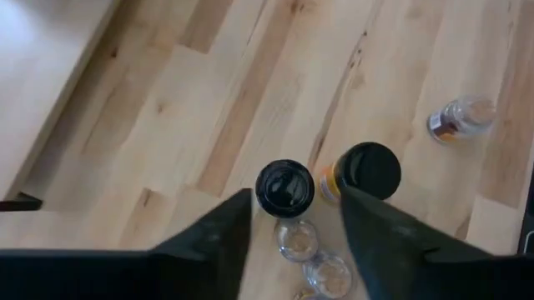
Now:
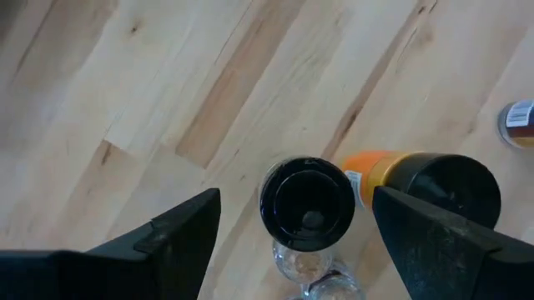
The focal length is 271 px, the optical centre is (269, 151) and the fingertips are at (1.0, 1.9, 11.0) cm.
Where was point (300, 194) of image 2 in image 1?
[280, 181]
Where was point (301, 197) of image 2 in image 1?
[282, 183]
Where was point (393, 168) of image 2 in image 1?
[337, 162]
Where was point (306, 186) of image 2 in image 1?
[283, 175]
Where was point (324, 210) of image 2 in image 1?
[298, 188]
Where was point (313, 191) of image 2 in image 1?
[288, 178]
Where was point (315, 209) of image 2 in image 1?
[292, 188]
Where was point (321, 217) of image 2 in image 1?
[296, 193]
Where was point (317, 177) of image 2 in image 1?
[288, 169]
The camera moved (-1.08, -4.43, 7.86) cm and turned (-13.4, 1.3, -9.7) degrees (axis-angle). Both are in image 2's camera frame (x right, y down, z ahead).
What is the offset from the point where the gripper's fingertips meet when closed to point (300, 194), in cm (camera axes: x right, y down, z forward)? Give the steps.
Match in image 1: (280, 181)
Lens distortion: small
Without the rotation = (280, 181) rotated by (13.4, -1.3, 9.7) degrees = (274, 119)
Parallax in y = 119 − 194 = -75 px
Pixels from centre = 119 − 151 = -32 px
Depth = (focal length × move down − pixels from centre × move ahead) ÷ parallax = (271 × (-4.43) − (-32) × 7.86) ÷ (-75) = (-1200.53 − (-251.52)) ÷ (-75) = -949.01 ÷ (-75) = 12.7 cm
Right of the camera = (x − centre x) × depth ÷ focal length = (300 − 269) × 12.7 ÷ 271 = 1.5 cm
Down from the camera = (y − centre y) × depth ÷ focal length = (194 − 151) × 12.7 ÷ 271 = 2.0 cm
Offset = (right, down, depth) − fingertips = (1.5, 2.0, 12.7) − (1.0, 1.9, 11.0) = (0.5, 0.1, 1.7) cm
Would closing now pinch that exact spot? no
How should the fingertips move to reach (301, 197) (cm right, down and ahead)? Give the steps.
Match in image 1: (282, 183)
Lens distortion: small
Without the rotation = (282, 183) rotated by (13.4, -1.3, 9.7) degrees = (276, 121)
Parallax in y = 121 − 197 = -76 px
Pixels from centre = 121 − 151 = -30 px
Depth = (focal length × move down − pixels from centre × move ahead) ÷ parallax = (271 × (-4.43) − (-30) × 7.86) ÷ (-76) = (-1200.53 − (-235.8)) ÷ (-76) = -964.73 ÷ (-76) = 12.7 cm
Right of the camera = (x − centre x) × depth ÷ focal length = (301 − 269) × 12.7 ÷ 271 = 1.5 cm
Down from the camera = (y − centre y) × depth ÷ focal length = (197 − 151) × 12.7 ÷ 271 = 2.2 cm
Offset = (right, down, depth) − fingertips = (1.5, 2.2, 12.7) − (1.0, 1.9, 11.0) = (0.5, 0.3, 1.7) cm
Would closing now pinch that exact spot? no
